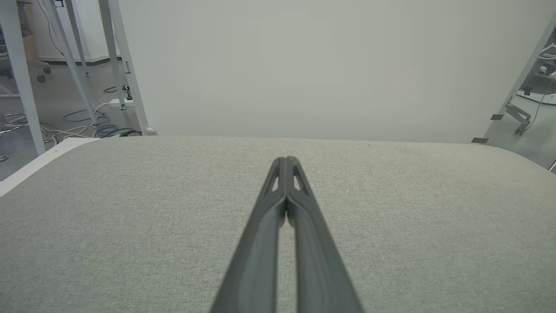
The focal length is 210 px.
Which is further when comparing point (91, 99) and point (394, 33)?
point (91, 99)

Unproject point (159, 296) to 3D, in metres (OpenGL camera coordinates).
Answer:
(-0.109, -0.137, -0.189)

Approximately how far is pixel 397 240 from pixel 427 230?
50mm

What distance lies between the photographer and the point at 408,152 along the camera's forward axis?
45.3 cm

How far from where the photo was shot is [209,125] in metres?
0.709

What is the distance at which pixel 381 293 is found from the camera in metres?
0.202

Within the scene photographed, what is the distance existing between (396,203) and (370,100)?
43.7cm

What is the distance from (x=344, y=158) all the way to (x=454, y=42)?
0.509m

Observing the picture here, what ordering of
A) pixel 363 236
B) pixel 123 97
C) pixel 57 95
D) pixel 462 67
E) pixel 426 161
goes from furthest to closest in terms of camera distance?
pixel 57 95 → pixel 123 97 → pixel 462 67 → pixel 426 161 → pixel 363 236

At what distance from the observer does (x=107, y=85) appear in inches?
71.21

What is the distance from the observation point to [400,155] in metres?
0.437

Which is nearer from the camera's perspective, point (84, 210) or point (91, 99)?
point (84, 210)

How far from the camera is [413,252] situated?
24.0cm

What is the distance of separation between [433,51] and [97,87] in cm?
234.2

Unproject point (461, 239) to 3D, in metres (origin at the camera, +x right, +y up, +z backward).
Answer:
(0.234, -0.116, -0.257)

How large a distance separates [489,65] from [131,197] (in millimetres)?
938

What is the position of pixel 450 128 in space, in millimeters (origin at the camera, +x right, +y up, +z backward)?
(594, 68, -709)

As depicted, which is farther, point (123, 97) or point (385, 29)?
point (123, 97)

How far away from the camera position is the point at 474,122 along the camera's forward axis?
69.6cm

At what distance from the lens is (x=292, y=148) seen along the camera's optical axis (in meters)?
0.425

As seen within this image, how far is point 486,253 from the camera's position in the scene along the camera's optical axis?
24.3 cm

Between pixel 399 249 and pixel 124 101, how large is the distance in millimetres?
1746

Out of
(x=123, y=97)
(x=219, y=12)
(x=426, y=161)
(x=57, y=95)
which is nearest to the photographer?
(x=426, y=161)
